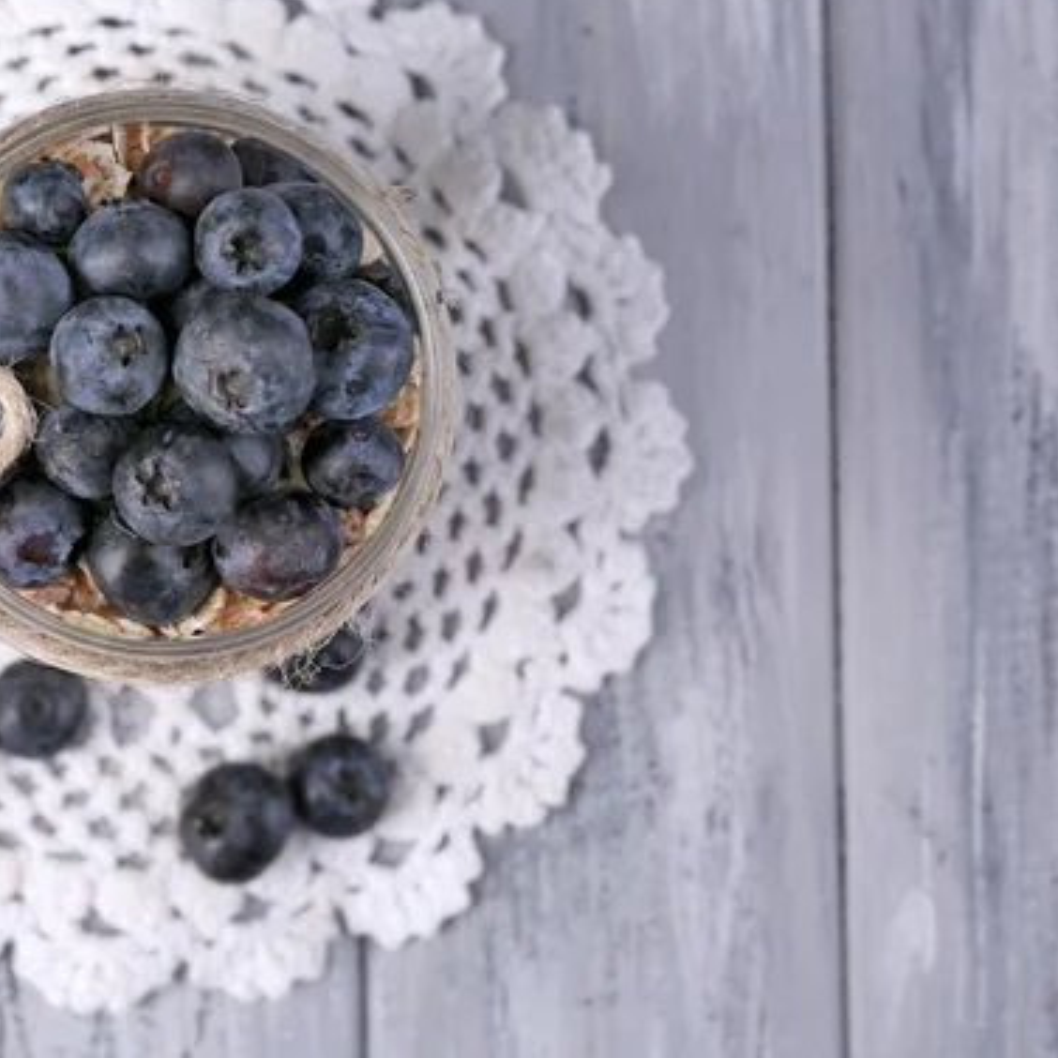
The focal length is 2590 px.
What's the end-to-end length of the blueberry at 355,347, in centimeters?
About 1.6 centimeters
Between the blueberry at 355,347 and the clear glass jar at 417,460, how far is it, in centimeters?
About 2.5 centimeters
How far away from the viewer does the clear glass jar at 417,460 sit, in centimeters?
About 32.1 centimeters
